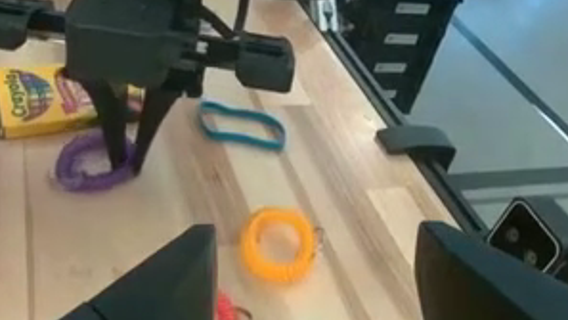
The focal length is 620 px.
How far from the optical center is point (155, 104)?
1.202ft

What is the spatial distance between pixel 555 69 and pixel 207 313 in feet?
9.23

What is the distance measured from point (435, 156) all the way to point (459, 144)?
5.329 feet

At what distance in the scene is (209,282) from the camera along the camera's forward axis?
93 mm

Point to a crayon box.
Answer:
[44,100]

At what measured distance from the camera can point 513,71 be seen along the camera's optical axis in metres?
2.52

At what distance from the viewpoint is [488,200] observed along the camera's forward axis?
1.85 meters

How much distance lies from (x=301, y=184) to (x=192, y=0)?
6.39 inches

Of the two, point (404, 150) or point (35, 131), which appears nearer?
point (35, 131)

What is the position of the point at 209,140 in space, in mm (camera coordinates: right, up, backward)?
(-53, 14, -441)

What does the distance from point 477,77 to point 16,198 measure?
2284mm

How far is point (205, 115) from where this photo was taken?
46.1 centimetres

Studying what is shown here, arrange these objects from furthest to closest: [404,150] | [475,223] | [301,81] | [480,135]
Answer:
1. [480,135]
2. [301,81]
3. [404,150]
4. [475,223]

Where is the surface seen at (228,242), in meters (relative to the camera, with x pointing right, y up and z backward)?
(-0.033, -0.049, -0.372)

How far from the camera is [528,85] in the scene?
2461mm

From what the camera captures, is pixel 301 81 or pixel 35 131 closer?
pixel 35 131

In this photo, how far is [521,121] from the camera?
224.7 centimetres

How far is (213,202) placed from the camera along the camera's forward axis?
0.40 meters
